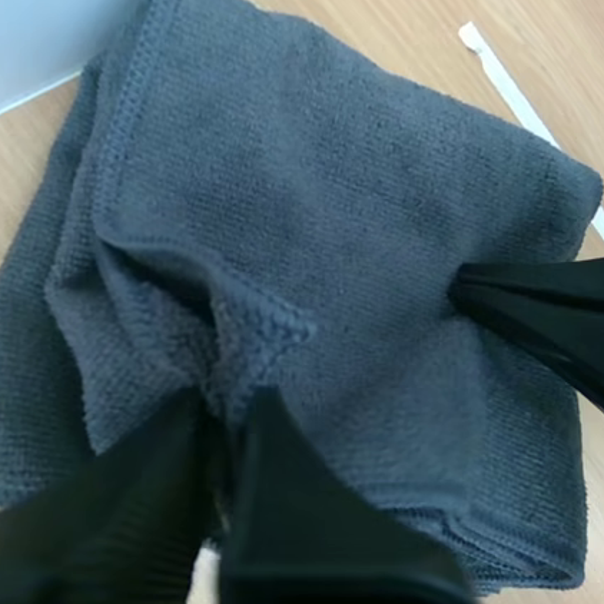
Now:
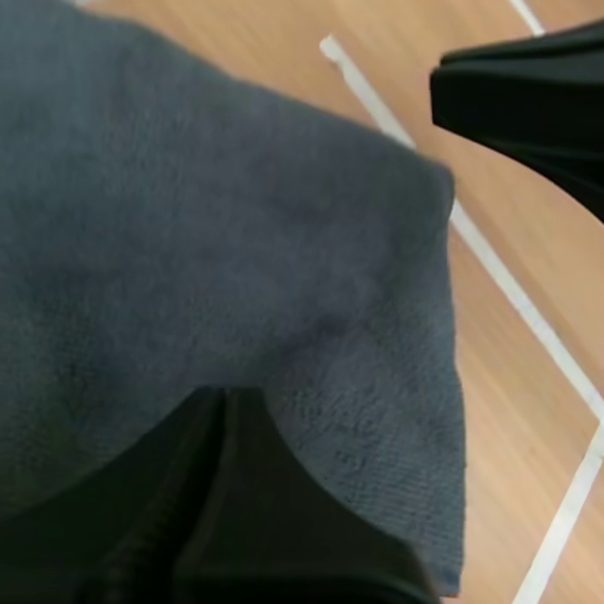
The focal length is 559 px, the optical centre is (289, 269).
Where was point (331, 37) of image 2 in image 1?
[470, 24]
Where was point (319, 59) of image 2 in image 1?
[458, 47]
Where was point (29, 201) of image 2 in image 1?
[207, 193]
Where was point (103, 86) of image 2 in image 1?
[273, 83]
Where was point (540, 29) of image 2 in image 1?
out of view
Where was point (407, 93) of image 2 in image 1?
[545, 81]
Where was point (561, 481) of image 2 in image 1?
out of view
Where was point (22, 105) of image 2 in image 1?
[202, 102]
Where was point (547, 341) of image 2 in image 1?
out of view
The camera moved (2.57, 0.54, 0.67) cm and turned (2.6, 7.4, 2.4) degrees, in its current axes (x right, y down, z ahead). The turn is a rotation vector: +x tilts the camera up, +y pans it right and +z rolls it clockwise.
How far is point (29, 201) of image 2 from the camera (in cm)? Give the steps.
In image 1: (207, 193)
Lens distortion: small
With the camera's turn undone = (207, 193) rotated by (-2.6, -7.4, -2.4) degrees = (129, 222)
Disparity in x = 129 - 29 = 100 px
Pixels from centre = 129 - 289 = -160 px
Depth = (focal length * move right - pixels from centre * move ahead) / disparity = (559 * 2.57 - (-160) * 0.67) / 100 = (1436.63 - (-107.2)) / 100 = 1543.83 / 100 = 15.4 cm
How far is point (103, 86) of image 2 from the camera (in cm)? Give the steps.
In image 1: (273, 83)
Lens distortion: small
With the camera's turn undone = (273, 83) rotated by (-2.6, -7.4, -2.4) degrees = (194, 111)
Disparity in x = 194 - 103 = 91 px
Pixels from centre = 194 - 289 = -95 px
Depth = (focal length * move right - pixels from centre * move ahead) / disparity = (559 * 2.57 - (-95) * 0.67) / 91 = (1436.63 - (-63.65)) / 91 = 1500.28 / 91 = 16.5 cm
